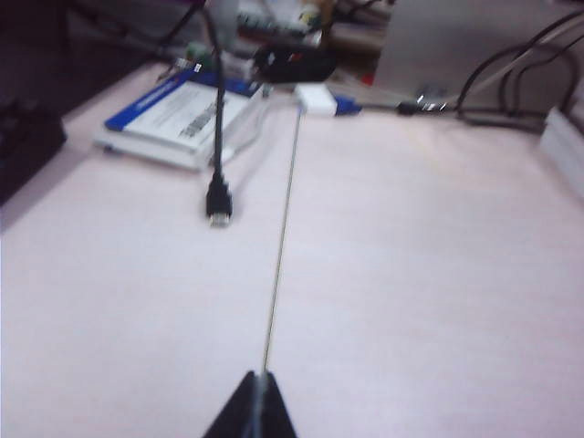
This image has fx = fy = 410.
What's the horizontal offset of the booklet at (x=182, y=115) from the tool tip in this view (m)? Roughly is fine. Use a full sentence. In the left-right direction, the booklet at (x=182, y=115) is displaced from the claw by 0.11 m left.
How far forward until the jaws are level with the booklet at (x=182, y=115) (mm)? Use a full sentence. Counting only the direction the gripper points, the booklet at (x=182, y=115) is ahead of the jaw tips by 339 mm.
